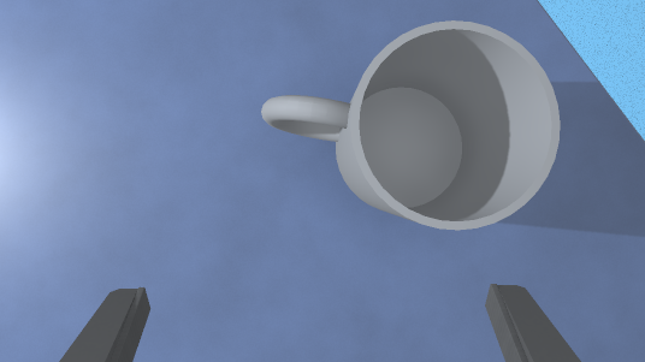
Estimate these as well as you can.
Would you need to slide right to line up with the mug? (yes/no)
yes

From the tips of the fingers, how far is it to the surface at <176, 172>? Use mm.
190 millimetres

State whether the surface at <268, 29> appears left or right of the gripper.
left

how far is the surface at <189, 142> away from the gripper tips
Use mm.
191 millimetres

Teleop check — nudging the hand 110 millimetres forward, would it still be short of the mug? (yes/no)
yes

